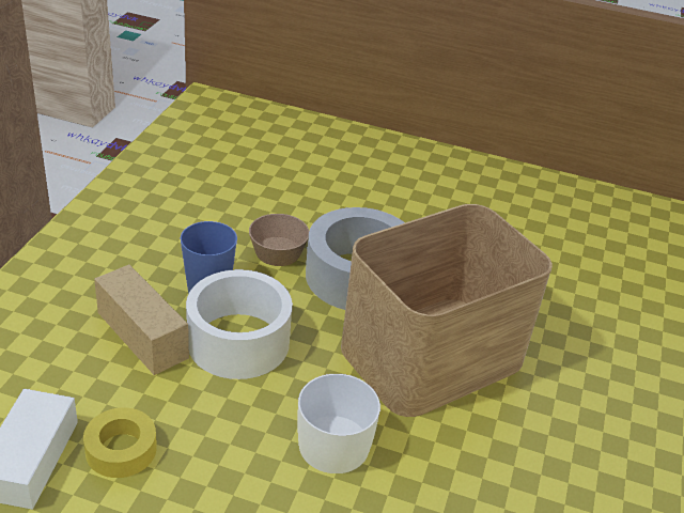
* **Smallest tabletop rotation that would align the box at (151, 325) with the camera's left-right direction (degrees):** 50
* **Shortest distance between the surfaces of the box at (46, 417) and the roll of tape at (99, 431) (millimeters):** 16
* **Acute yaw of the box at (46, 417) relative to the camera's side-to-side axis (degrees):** 81
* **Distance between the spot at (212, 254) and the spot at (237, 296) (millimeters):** 49
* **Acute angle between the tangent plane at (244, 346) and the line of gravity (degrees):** 0
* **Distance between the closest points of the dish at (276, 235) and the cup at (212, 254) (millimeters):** 39
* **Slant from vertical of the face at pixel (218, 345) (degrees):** 0
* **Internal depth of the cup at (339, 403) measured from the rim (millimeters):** 48
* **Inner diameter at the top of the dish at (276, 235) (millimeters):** 59
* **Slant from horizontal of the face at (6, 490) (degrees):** 90
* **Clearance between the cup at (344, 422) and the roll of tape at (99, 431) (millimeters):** 113
